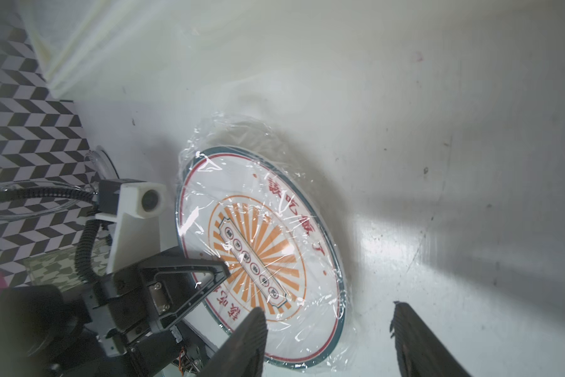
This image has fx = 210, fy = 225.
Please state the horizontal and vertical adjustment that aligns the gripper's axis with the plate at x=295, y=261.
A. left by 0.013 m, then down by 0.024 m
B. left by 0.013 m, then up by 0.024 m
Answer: A
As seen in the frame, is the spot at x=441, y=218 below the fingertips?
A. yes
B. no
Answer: B
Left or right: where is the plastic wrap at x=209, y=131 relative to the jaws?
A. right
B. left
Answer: B
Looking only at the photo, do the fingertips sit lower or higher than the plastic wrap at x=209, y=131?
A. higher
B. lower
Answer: B
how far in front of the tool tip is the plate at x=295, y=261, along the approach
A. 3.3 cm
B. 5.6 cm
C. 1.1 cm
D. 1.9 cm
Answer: B
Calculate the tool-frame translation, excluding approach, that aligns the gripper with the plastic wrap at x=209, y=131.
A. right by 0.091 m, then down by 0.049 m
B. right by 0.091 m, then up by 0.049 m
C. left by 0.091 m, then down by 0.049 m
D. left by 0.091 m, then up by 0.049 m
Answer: D
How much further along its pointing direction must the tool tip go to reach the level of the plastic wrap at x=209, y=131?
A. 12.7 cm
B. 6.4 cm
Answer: A
